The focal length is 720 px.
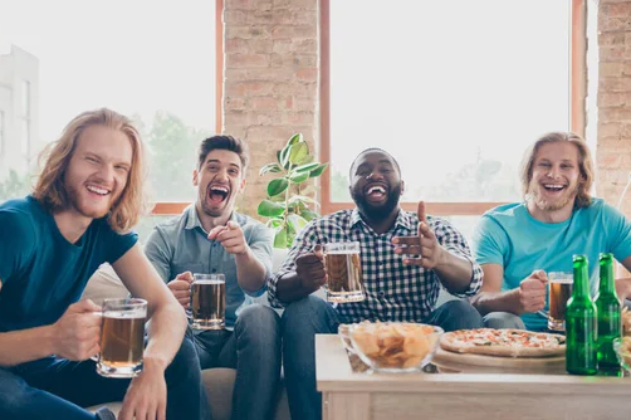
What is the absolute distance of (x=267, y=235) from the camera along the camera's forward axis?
2.77 meters

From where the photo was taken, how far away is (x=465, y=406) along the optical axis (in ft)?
4.58

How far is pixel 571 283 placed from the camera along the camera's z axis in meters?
1.89

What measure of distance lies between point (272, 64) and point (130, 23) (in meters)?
1.00

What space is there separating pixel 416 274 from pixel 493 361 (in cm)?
100

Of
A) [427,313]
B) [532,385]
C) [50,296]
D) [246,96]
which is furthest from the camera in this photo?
[246,96]

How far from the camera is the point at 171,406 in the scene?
6.07 feet

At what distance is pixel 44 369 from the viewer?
1.80 m

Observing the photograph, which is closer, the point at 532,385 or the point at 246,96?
the point at 532,385

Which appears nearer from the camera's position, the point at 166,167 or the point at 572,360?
the point at 572,360

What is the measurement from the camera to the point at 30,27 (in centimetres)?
430

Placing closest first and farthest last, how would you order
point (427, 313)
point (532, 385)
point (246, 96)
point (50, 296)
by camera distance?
point (532, 385), point (50, 296), point (427, 313), point (246, 96)

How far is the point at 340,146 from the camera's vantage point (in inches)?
166

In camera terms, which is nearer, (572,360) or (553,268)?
(572,360)

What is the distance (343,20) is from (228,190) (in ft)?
6.28

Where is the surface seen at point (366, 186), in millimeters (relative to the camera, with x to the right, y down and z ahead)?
(182, -83, 2577)

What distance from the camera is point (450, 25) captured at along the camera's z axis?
4.25 metres

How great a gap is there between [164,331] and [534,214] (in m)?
1.62

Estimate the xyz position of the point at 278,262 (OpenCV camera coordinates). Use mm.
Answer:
(-151, 211, 2912)

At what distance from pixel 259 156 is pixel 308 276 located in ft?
5.97

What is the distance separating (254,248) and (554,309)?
1157 millimetres

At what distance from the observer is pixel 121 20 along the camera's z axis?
4.29m

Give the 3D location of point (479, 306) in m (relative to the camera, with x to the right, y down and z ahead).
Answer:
(0.57, 0.33, 2.50)
